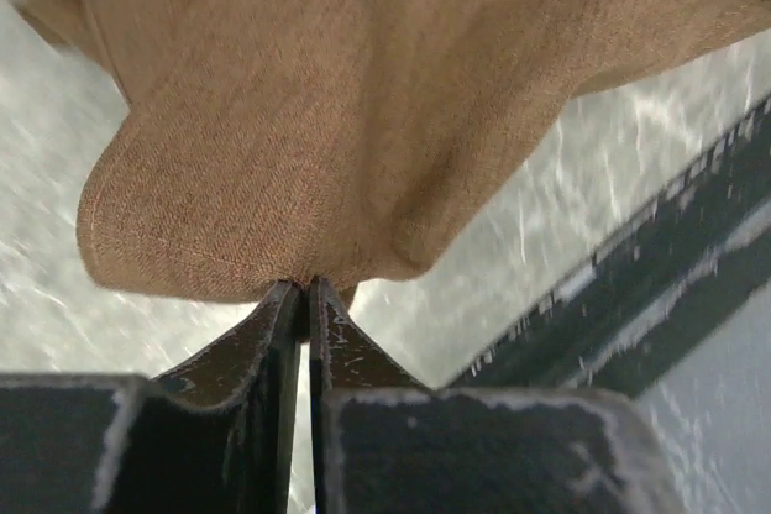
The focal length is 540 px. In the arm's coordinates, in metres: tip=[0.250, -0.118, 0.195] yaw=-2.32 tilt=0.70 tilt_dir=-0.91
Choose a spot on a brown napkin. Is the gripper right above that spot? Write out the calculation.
Brown napkin: at (349, 67)
Spot straight below the gripper: (300, 268)
Error right in the picture ~ 0.018 m
Error up in the picture ~ 0.062 m
Picture right, in the arm's axes = (cos(yaw), sin(yaw)) = (cos(-2.32), sin(-2.32)) = (-0.681, -0.732)
Picture up, in the arm's axes = (-sin(yaw), cos(yaw)) = (0.732, -0.681)
Move = error right * picture right + error up * picture up = 0.018 * (-0.681, -0.732) + 0.062 * (0.732, -0.681) = (0.033, -0.055) m
Target = tip + move = (0.250, -0.118) + (0.033, -0.055) = (0.283, -0.173) m
Distance to move = sqrt(0.033**2 + (-0.055)**2) = 0.064 m
Lined up (within 0.02 m)? 0.064 >= 0.02, so no
